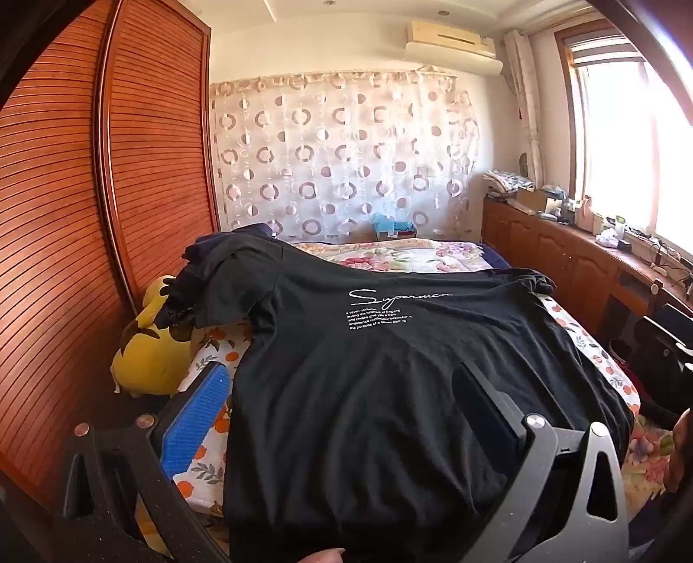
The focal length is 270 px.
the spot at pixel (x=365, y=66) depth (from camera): 157 centimeters.
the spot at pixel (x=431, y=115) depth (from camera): 174 centimeters.
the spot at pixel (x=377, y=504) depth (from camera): 17 centimeters.
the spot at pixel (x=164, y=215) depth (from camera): 81 centimeters.
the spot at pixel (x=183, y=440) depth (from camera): 7 centimeters.
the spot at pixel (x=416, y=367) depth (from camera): 32 centimeters.
